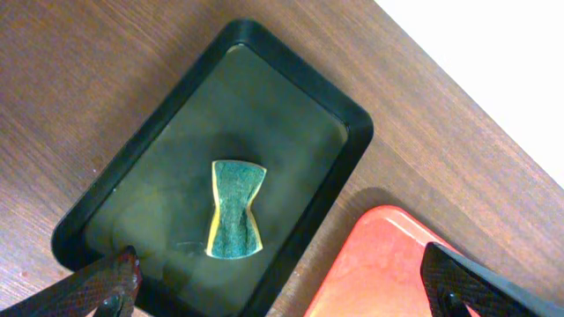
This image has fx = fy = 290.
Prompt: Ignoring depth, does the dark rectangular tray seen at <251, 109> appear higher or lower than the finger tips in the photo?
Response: higher

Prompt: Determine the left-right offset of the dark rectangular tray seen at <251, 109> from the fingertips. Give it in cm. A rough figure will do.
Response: left 3

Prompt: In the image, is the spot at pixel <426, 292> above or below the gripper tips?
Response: below

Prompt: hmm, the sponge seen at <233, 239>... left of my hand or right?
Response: left

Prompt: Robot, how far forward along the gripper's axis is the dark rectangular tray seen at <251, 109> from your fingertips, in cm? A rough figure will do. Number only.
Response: 24

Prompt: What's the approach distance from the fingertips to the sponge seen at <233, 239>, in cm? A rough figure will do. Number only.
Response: 14

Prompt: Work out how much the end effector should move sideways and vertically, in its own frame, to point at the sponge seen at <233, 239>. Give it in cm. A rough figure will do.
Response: left 5 and down 11

